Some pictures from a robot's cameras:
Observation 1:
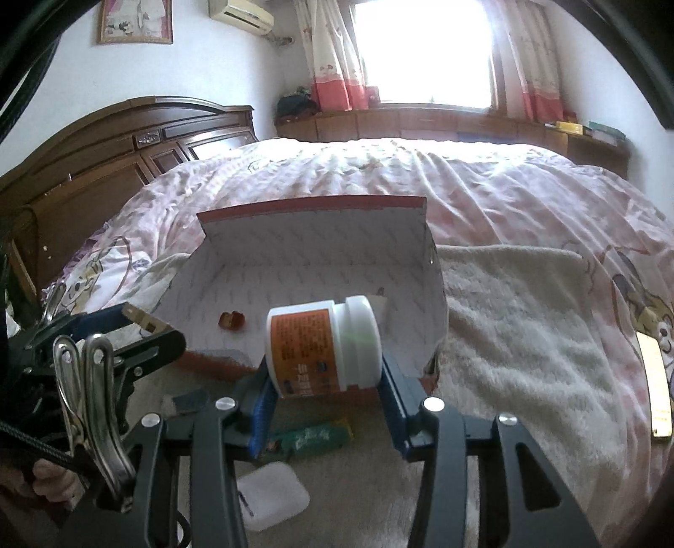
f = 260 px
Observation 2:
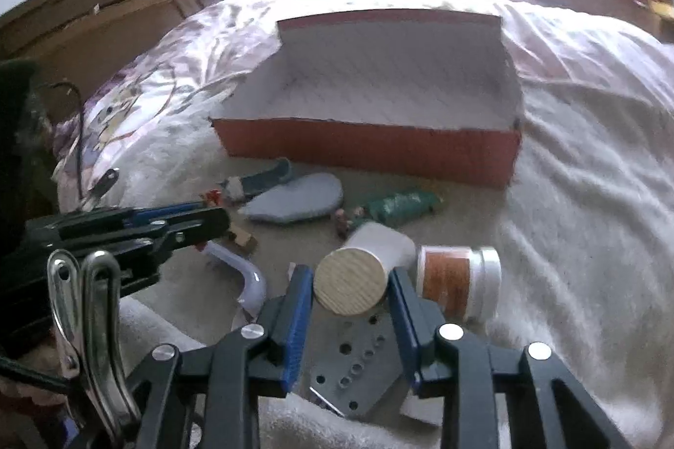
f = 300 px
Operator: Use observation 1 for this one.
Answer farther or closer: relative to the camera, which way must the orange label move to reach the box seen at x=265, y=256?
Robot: farther
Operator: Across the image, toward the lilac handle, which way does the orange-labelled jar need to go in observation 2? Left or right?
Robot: left
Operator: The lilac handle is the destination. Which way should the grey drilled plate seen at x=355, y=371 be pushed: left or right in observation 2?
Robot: left
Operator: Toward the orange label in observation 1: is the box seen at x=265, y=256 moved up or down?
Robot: down
